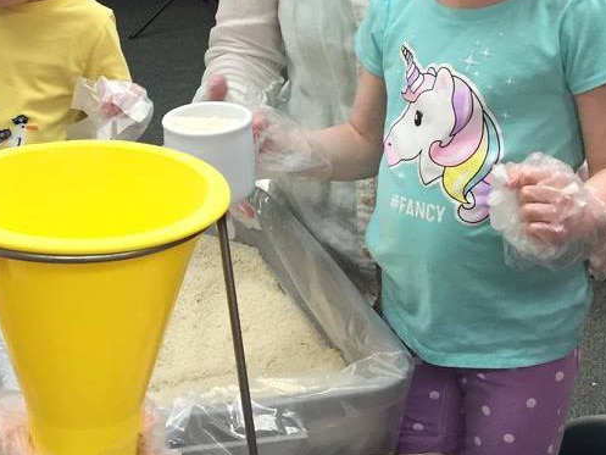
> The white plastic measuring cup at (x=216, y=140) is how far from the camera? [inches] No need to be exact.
Somewhere near 66 inches.
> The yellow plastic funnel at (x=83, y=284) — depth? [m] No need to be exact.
Around 1.15 metres.
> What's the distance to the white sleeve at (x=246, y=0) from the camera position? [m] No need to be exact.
About 2.14 metres from the camera.
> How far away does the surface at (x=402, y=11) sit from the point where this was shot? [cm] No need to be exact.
Close to 182 centimetres.
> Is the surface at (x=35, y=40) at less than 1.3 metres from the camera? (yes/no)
No
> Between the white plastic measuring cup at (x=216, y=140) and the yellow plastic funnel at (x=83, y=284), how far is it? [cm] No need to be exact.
Estimated: 54 centimetres.
